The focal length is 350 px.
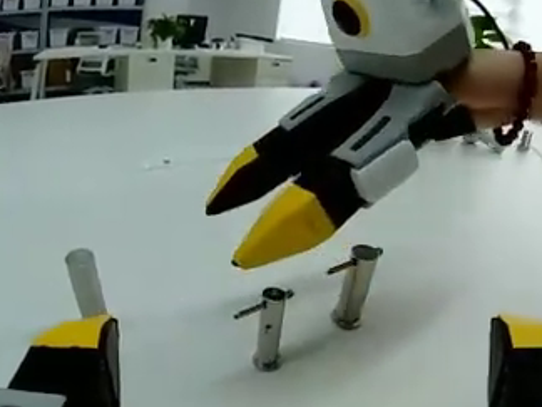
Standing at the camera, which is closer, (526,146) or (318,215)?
(318,215)

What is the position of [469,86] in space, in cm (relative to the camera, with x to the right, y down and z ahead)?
(11.1, -6.4, 16.8)

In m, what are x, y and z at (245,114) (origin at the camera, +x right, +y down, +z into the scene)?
(-0.064, -0.212, 0.831)

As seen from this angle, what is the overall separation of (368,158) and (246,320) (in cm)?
15.7

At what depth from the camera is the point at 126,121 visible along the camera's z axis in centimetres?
69.0

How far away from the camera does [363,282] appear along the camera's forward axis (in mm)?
237

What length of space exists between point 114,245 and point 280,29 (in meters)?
4.45

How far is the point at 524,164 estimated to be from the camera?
727 mm

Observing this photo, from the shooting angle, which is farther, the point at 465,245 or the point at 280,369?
the point at 465,245

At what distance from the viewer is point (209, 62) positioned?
4.25m

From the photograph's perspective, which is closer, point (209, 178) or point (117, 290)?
point (117, 290)

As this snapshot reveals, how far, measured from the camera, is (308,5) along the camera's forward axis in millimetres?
3628

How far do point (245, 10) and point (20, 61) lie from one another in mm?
3409

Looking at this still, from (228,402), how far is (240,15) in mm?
5532

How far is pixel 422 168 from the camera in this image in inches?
24.02

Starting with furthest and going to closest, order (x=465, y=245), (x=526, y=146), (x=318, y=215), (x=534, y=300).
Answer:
(x=526, y=146), (x=465, y=245), (x=534, y=300), (x=318, y=215)

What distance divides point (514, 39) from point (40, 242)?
2.73 m

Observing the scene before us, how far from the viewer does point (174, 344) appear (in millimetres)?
224

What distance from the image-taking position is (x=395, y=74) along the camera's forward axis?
17.3 centimetres

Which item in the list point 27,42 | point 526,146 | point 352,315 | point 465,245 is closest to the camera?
point 352,315

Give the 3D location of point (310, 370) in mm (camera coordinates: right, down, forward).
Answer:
(24, 112, 215)

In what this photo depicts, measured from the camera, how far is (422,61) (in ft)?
0.49

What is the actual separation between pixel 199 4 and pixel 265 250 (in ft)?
18.84
